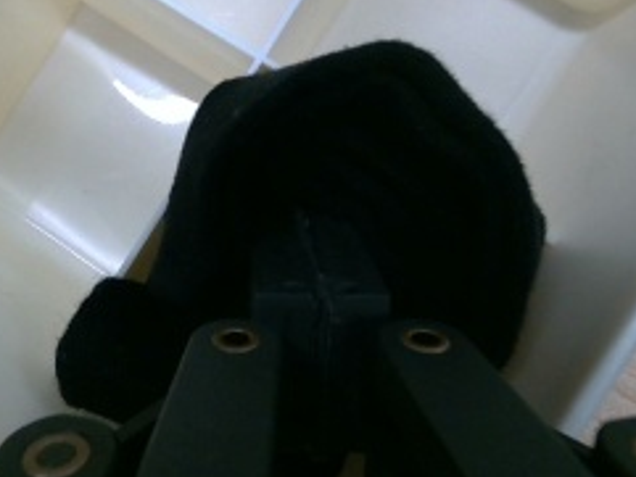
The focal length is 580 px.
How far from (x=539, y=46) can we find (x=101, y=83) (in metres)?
0.109

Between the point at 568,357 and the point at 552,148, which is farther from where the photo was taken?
the point at 552,148

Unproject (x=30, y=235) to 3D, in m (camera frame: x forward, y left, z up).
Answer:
(0.137, 0.073, 0.001)

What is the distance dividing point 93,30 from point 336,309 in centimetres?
10.8

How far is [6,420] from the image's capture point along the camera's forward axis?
7.3cm

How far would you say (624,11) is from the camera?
0.135 m

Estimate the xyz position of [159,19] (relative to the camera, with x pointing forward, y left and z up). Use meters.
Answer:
(0.107, 0.031, 0.043)

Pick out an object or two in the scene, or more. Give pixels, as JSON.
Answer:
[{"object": "black cloth", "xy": [347, 198]}]

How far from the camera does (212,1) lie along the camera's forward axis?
0.461 feet

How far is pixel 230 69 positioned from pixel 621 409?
0.403 feet

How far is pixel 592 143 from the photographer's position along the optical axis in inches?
4.37

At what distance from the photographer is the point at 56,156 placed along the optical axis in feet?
0.455

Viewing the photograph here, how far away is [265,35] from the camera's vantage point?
14.2 cm

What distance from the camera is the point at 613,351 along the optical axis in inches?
2.75

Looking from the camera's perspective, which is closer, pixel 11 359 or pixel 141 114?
pixel 11 359

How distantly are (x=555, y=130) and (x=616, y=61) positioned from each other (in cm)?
1.8

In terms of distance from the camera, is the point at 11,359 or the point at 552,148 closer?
the point at 11,359

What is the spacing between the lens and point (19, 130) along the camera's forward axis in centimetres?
13.8
